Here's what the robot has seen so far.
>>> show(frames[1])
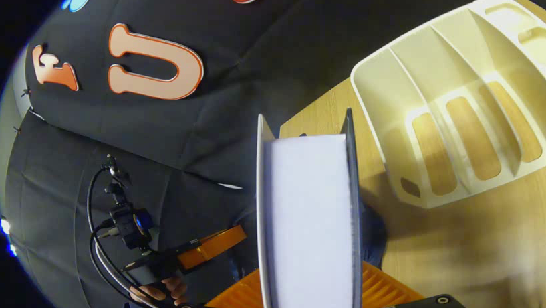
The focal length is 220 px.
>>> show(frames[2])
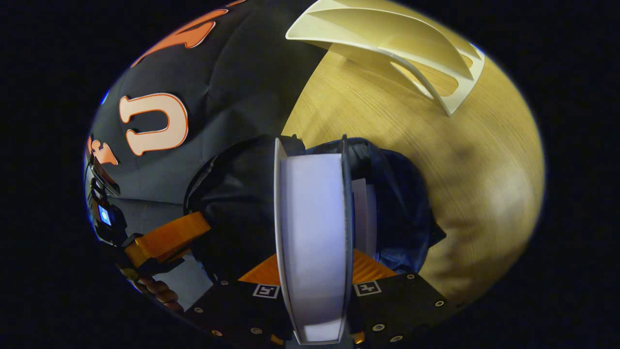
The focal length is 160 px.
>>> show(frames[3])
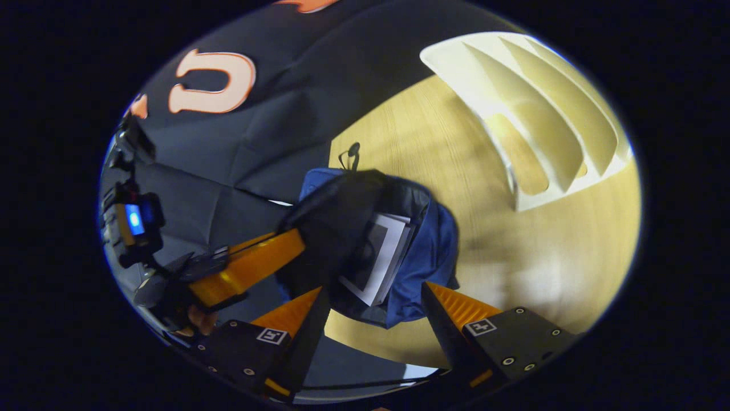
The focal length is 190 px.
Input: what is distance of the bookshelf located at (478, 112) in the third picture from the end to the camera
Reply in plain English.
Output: It's about 24.6cm away.
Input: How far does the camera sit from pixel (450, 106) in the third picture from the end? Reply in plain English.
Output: The camera is 29.8cm from pixel (450, 106) in the third picture from the end.
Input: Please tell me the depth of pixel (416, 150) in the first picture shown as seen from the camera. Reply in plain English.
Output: It's about 34.5cm away.
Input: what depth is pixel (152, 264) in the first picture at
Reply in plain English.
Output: It's about 20.2cm away.
